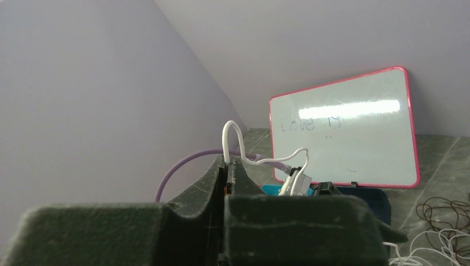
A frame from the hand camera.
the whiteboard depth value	68 cm.
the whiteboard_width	41 cm.
